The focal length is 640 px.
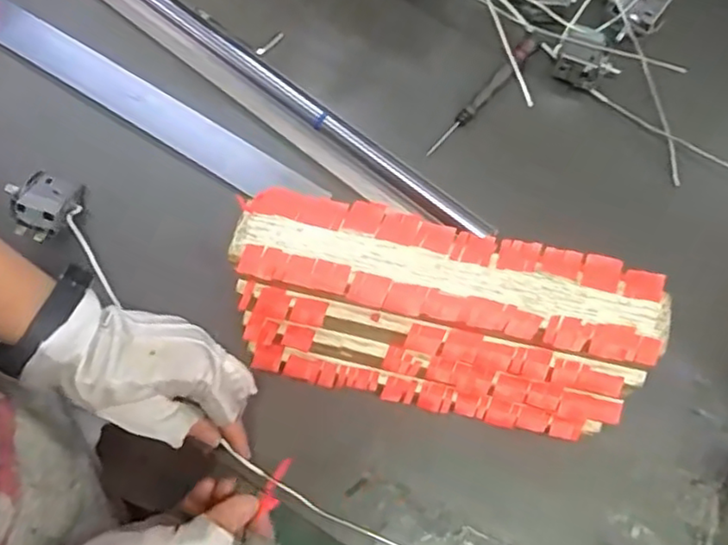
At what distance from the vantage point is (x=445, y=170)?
52.1 centimetres

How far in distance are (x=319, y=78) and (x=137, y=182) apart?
17.7 cm

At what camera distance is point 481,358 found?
1.234ft

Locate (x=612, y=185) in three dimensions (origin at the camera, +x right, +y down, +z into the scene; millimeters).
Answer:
(203, -71, 519)

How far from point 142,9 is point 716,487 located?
0.592 meters

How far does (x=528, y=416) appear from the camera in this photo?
1.402ft

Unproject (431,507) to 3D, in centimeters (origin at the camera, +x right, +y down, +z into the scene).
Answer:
(4.5, 15.8, 42.8)

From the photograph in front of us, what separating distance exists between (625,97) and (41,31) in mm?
513

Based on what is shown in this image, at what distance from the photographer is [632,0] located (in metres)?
0.548

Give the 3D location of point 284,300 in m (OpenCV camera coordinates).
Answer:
(-0.049, 0.017, 0.387)

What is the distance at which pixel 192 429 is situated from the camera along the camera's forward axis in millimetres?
427

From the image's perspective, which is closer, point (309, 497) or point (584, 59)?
point (309, 497)

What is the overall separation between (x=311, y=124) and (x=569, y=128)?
218 millimetres

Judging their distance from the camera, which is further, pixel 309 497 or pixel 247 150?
pixel 247 150

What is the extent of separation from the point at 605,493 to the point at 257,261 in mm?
282

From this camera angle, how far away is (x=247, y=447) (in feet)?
1.413

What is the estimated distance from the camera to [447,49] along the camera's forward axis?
1.832 feet

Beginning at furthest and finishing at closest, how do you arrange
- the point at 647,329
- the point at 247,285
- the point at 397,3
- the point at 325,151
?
1. the point at 397,3
2. the point at 325,151
3. the point at 247,285
4. the point at 647,329

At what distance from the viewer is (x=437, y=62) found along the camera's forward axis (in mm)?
552

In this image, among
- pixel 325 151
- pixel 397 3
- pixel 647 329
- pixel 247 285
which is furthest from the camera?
pixel 397 3

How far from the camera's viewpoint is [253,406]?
1.437 feet

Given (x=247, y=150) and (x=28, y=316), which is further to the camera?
(x=247, y=150)

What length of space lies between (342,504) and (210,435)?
0.099 metres
